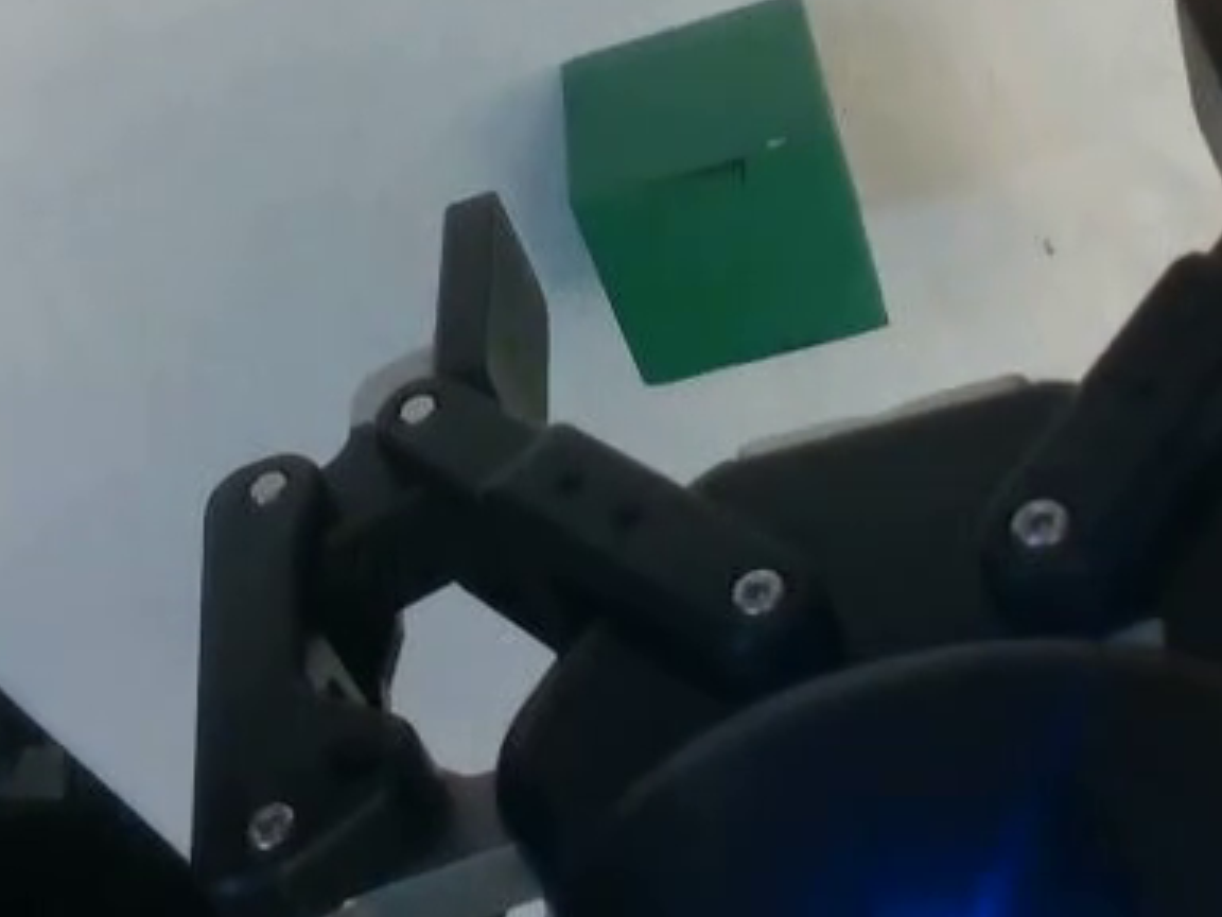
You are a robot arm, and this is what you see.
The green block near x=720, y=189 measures 0.05 m across.
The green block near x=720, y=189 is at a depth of 0.35 m.
